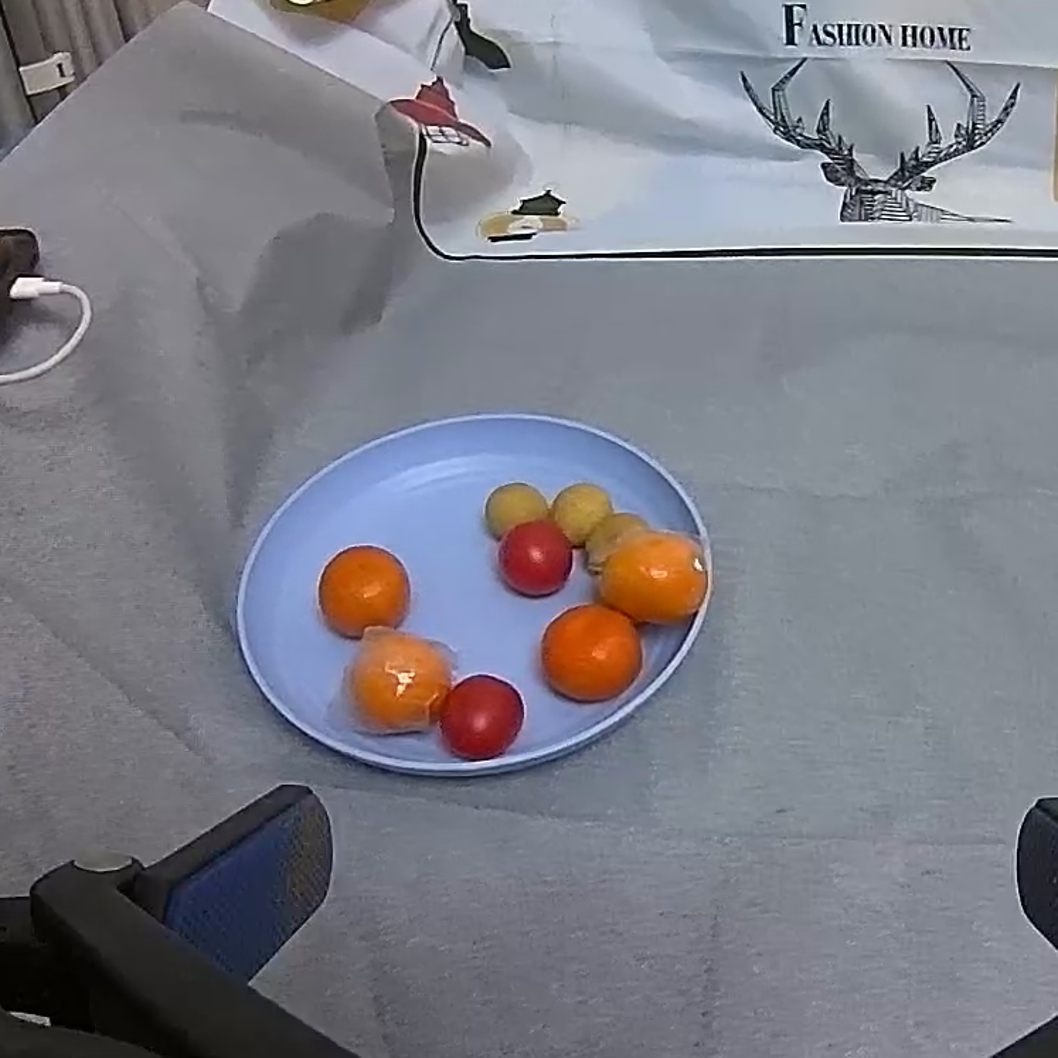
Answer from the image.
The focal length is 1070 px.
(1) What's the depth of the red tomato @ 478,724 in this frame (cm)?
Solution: 38.0 centimeters
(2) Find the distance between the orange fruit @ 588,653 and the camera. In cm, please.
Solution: 40.0 centimeters
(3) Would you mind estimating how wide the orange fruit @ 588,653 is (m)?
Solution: 0.039 meters
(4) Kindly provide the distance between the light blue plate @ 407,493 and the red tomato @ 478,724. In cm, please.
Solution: 15.0 centimeters
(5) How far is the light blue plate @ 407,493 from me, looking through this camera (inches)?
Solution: 19.2 inches
